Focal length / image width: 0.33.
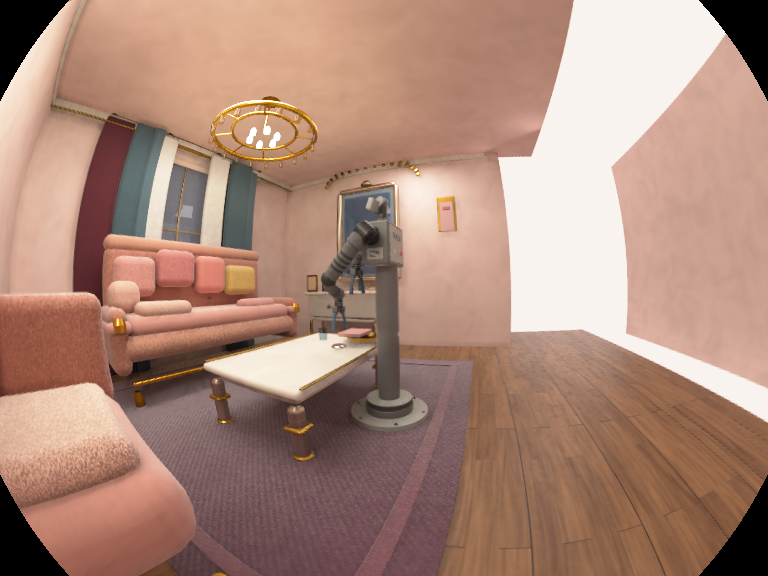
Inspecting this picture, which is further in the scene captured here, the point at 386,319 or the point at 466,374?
the point at 466,374

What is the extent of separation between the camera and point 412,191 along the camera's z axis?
3.845m

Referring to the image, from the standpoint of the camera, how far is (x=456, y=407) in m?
1.678

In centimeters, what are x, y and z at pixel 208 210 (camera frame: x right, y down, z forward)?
(-239.6, -105.8, 283.4)

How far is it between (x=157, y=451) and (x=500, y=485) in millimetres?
1779

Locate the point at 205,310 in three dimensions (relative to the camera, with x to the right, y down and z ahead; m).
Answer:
(-1.673, 0.211, 2.004)

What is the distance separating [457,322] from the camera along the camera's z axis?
11.927 ft

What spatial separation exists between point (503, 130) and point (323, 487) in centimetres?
398.8

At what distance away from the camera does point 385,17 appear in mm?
1182

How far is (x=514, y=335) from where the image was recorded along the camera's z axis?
13.357 feet

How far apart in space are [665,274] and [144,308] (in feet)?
18.699

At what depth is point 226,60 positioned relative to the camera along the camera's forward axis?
1338 millimetres

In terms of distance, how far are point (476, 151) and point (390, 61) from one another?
2.181 m

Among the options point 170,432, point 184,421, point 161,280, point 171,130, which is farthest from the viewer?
point 171,130

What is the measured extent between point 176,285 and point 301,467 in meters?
2.193

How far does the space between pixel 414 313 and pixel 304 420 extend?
113.80 inches

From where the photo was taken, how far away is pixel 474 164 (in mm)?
3492

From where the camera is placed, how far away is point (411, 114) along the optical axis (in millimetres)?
2587

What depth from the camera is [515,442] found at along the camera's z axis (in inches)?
44.92

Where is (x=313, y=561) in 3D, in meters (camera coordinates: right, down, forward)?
(-0.228, 0.886, 0.468)

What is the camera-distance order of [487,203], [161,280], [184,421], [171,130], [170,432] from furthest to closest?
1. [487,203]
2. [171,130]
3. [161,280]
4. [184,421]
5. [170,432]

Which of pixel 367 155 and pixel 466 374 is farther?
pixel 367 155
